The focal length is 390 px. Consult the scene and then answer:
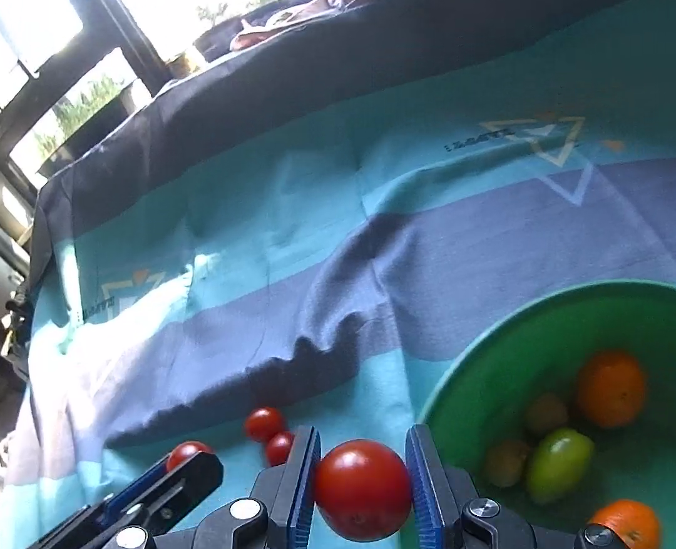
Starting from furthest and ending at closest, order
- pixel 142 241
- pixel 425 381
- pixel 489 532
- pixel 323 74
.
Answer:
pixel 142 241
pixel 323 74
pixel 425 381
pixel 489 532

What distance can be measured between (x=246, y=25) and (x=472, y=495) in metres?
1.347

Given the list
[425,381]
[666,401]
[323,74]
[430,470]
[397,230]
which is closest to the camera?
[430,470]

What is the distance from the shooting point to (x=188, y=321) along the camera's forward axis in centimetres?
40.5

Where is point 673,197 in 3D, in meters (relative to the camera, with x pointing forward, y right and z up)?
(0.261, 0.314, 0.091)

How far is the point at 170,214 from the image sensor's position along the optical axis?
1.718ft

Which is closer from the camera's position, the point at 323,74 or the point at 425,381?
the point at 425,381

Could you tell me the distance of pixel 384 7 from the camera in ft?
1.430

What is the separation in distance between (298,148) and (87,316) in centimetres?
41.3

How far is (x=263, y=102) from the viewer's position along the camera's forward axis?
499 millimetres

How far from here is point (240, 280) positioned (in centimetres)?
41.6

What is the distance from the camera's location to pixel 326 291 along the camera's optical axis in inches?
12.19

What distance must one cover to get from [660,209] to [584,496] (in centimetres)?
26.6

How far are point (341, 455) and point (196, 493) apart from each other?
0.264 ft

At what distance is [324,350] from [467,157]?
0.258 meters

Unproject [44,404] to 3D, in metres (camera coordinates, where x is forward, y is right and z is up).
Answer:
(0.409, -0.424, -0.161)

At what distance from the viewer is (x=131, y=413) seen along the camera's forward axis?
0.338 meters

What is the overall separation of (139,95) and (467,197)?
1.174 metres

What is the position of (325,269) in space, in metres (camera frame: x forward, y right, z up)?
(0.327, -0.010, 0.005)

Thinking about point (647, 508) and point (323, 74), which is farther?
point (323, 74)

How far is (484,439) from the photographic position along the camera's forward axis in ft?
0.607

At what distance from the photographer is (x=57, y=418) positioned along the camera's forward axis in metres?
0.397

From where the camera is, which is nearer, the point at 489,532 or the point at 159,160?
the point at 489,532
